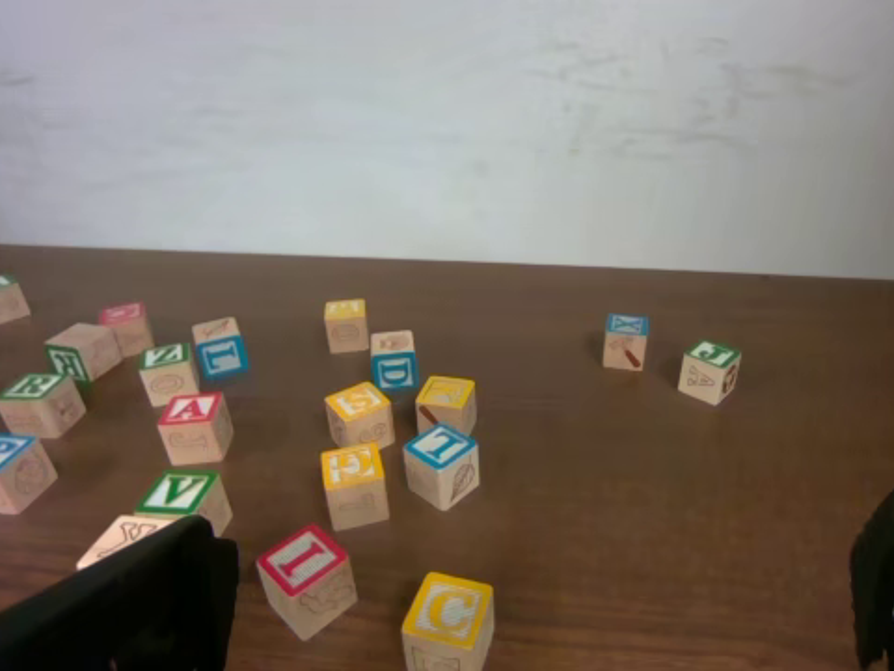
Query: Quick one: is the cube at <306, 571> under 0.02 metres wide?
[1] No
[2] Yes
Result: 1
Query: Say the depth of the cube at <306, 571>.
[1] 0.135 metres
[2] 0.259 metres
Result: 2
